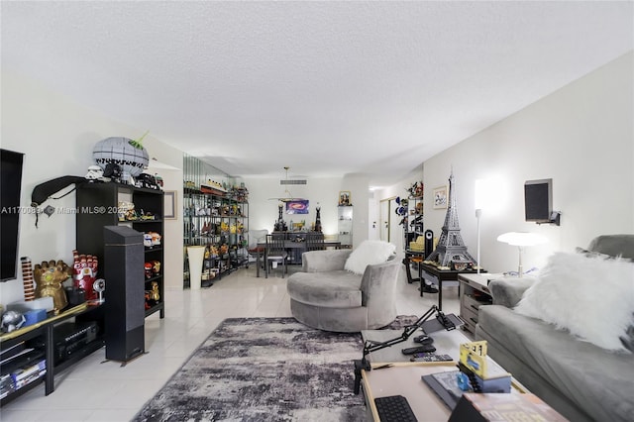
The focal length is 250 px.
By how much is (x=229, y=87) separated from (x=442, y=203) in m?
4.05

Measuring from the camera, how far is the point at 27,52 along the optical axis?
1.75 m

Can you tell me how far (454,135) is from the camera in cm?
366

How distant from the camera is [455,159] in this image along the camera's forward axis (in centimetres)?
420

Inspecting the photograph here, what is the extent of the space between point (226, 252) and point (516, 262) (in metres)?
5.17

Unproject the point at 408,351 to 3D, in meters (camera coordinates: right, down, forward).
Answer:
(0.55, 0.84, 1.52)

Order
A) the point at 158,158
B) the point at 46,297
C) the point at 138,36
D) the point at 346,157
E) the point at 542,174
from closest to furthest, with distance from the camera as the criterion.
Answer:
the point at 138,36, the point at 46,297, the point at 542,174, the point at 158,158, the point at 346,157

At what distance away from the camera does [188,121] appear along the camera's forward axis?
3.05 metres

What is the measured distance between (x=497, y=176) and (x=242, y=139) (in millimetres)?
3498

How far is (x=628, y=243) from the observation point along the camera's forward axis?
1.59m

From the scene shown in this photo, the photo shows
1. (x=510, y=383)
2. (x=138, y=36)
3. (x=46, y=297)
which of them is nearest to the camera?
(x=510, y=383)

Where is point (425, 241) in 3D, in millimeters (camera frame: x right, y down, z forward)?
(2031, 566, 4770)

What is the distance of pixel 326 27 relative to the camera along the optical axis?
5.05 feet

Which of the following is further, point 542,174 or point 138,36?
point 542,174

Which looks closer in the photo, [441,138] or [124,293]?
[124,293]

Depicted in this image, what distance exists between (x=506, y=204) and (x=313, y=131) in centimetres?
257

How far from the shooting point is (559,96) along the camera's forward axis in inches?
92.4

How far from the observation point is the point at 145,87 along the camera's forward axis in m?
2.26

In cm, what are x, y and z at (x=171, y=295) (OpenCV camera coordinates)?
(-234, 137, 411)

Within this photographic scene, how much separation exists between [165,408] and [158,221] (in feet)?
6.84

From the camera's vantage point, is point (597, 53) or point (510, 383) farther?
point (597, 53)

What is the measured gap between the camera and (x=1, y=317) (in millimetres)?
1727

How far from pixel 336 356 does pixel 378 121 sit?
257 cm
